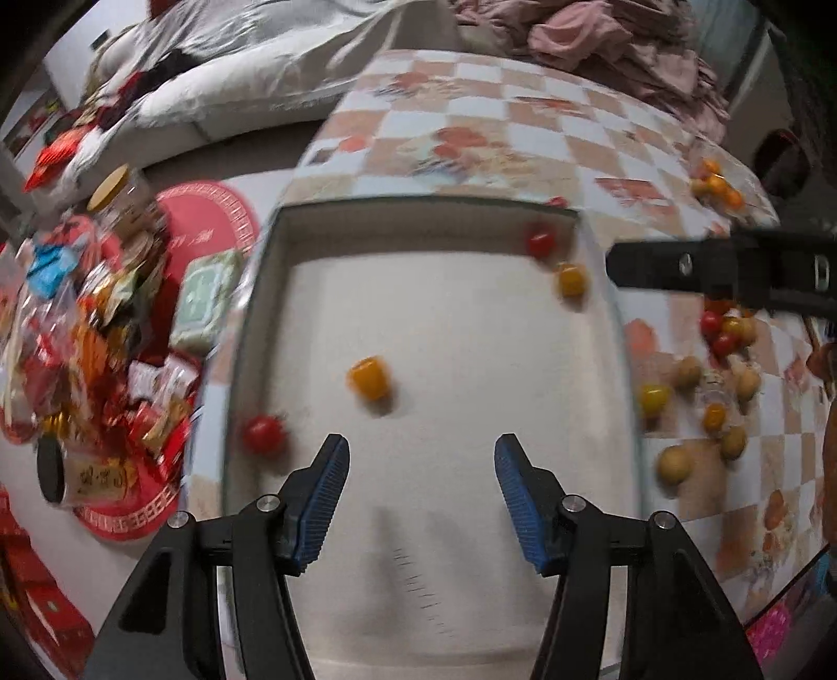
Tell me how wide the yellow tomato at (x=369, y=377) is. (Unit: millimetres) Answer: 20
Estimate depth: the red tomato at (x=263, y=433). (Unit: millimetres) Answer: 147
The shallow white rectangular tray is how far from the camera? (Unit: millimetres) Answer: 174
